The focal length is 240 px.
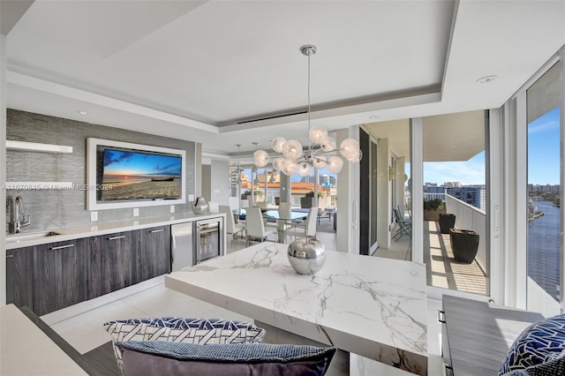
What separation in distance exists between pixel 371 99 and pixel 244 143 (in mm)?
3032

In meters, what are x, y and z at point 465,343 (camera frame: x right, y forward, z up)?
(1.01, 1.35, -0.86)

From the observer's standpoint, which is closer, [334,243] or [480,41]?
[480,41]

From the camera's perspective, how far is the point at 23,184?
8.60ft

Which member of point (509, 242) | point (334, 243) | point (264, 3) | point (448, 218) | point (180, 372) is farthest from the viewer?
point (334, 243)

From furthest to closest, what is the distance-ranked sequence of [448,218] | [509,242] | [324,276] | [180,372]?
[448,218]
[509,242]
[324,276]
[180,372]

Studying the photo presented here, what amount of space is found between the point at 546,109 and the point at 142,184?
15.5 feet

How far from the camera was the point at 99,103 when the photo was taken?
248cm

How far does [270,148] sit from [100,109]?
4.12m

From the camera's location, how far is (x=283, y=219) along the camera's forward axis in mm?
5387

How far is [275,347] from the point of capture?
1.99ft

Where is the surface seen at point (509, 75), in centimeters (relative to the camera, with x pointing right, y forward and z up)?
(172, 185, 85)

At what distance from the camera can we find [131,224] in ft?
10.3

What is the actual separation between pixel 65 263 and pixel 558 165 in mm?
4443

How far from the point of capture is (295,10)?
1.39 m

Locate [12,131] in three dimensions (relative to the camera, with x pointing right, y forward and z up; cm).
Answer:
(-282, 256, 59)

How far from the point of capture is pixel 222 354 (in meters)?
0.58

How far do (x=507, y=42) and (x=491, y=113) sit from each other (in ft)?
5.88

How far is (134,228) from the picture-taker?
3045 mm

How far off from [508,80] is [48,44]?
11.3 ft

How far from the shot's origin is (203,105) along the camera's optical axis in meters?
3.12

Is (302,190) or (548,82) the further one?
(302,190)

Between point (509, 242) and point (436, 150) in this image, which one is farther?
point (436, 150)
